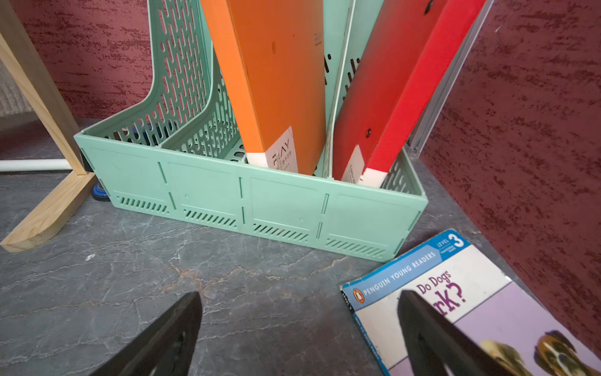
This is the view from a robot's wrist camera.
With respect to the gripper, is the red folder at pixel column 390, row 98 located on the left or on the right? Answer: right
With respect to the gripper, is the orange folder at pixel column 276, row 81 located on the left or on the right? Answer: left
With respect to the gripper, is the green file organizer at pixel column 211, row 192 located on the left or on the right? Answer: left
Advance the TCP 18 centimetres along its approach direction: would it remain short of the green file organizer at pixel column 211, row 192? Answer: nope
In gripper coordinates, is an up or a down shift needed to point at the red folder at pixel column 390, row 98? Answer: up
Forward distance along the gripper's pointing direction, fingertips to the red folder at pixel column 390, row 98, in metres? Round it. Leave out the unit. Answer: 0.11
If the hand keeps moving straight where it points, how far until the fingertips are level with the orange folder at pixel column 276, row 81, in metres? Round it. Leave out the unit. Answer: 0.14
